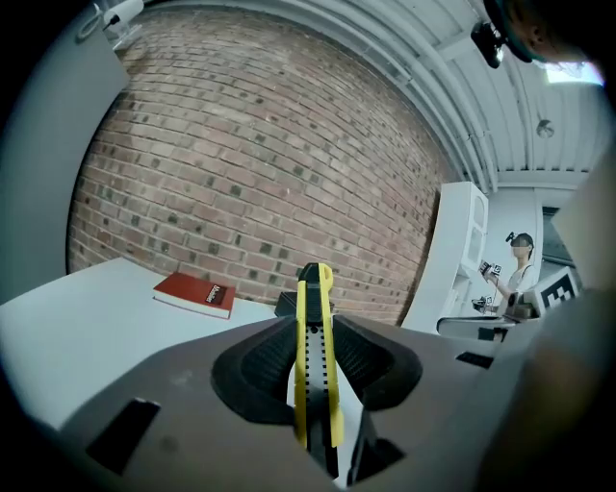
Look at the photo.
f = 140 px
Question: depth from camera for pixel <345, 273>
a. 1535 mm
b. 720 mm
Answer: b. 720 mm

Question: Checking: how far is pixel <194, 252> from my camera right now?
a. 880 mm
b. 456 mm
Answer: b. 456 mm

Question: How much distance lies between pixel <240, 234> and pixel <320, 233>, point to point?
a. 753 mm
b. 219 mm
c. 499 mm
d. 331 mm
Answer: d. 331 mm

Question: Find which of pixel <240, 234> and pixel <431, 148> lies farther from the camera.
a. pixel <431, 148>
b. pixel <240, 234>
Answer: a. pixel <431, 148>

Question: Not the pixel distance, the real one: how far is pixel <266, 297> from pixel <431, 148>?
a. 2704 mm
b. 1721 mm
c. 4247 mm
Answer: b. 1721 mm

Question: Is pixel <320, 233> less than 450 mm from the camera?
a. Yes
b. No
Answer: b. No

Question: Can you measure pixel <345, 273> to pixel <194, 252>?
a. 416 mm
b. 670 mm
Answer: b. 670 mm

